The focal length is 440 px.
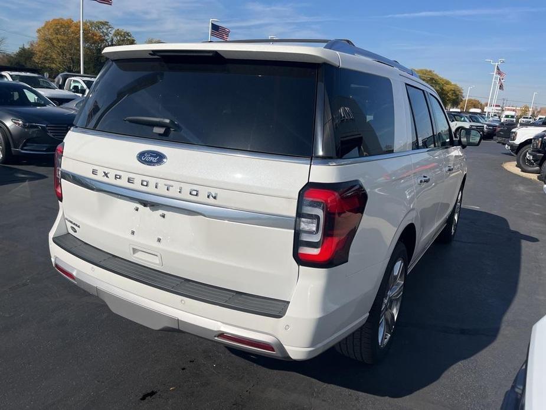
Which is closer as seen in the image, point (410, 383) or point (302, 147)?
point (302, 147)

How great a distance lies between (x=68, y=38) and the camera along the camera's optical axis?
61.0 m

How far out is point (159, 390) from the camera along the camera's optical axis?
2.70 m

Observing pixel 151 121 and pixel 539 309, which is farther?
pixel 539 309

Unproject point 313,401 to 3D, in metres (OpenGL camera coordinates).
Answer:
(0.24, -1.19, -2.67)

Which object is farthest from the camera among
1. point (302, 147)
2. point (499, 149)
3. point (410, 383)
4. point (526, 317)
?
point (499, 149)

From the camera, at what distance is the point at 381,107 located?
2.86 m

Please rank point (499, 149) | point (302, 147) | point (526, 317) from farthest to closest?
point (499, 149) → point (526, 317) → point (302, 147)

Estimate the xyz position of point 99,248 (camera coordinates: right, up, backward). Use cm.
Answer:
(-110, -27, -279)

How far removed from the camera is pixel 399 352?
3.26 meters

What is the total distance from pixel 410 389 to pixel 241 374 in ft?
3.63

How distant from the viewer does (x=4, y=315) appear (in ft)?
11.4

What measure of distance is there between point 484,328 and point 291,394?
1.96 meters

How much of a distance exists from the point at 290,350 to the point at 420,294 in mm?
2527

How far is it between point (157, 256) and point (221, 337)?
0.59m

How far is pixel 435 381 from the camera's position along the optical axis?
295 cm

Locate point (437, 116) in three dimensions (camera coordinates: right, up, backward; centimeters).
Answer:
(167, 90, -448)

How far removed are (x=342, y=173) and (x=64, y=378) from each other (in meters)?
2.15

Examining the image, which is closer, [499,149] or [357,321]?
[357,321]

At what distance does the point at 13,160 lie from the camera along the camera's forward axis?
9.49 m

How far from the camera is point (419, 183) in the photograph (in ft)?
11.0

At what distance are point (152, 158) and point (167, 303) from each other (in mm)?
789

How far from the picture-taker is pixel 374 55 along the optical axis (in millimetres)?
3156
